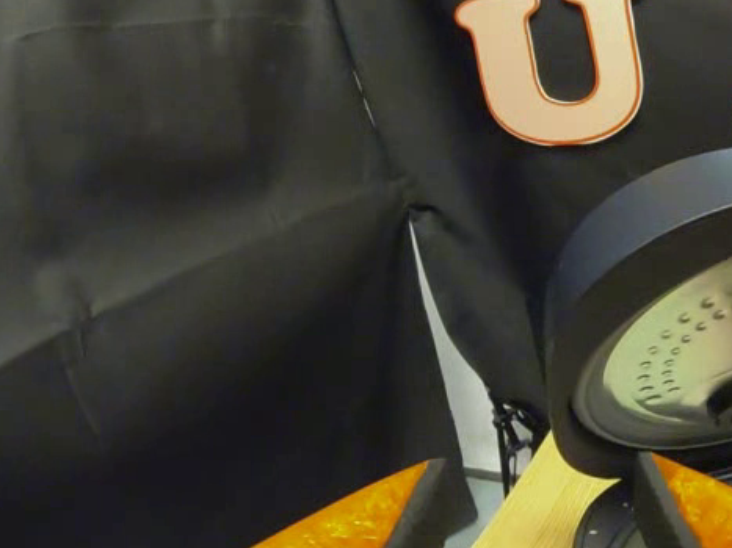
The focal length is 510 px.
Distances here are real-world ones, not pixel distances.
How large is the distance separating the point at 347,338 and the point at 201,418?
33.5 centimetres

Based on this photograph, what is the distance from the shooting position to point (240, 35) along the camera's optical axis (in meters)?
0.730

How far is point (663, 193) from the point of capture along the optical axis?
0.144 meters

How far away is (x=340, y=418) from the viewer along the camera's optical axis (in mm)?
861

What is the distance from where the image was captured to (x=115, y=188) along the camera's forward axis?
569mm

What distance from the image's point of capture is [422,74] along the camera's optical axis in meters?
0.888

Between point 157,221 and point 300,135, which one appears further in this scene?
point 300,135

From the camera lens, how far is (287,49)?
2.653 ft

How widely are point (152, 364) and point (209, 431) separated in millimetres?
132

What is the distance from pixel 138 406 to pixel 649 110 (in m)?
0.810

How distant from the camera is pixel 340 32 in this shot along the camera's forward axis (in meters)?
0.920

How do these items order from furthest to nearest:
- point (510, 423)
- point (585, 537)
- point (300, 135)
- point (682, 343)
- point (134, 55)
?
1. point (510, 423)
2. point (300, 135)
3. point (134, 55)
4. point (585, 537)
5. point (682, 343)

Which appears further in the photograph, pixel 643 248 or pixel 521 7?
pixel 521 7

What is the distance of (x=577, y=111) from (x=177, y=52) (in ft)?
2.019

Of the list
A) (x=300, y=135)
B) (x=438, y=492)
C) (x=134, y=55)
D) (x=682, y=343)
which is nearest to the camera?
(x=438, y=492)

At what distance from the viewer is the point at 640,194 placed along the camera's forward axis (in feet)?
0.502

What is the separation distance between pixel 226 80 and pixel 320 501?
0.779m

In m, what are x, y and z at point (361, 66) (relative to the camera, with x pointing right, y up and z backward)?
(-0.033, 0.460, -0.924)

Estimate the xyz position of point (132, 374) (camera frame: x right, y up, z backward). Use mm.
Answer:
(-294, -136, -558)

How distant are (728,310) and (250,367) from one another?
0.635 m

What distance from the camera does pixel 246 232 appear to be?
0.722 meters

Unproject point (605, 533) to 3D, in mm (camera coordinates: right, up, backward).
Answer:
(131, -186, -245)

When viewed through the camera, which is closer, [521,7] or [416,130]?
[521,7]
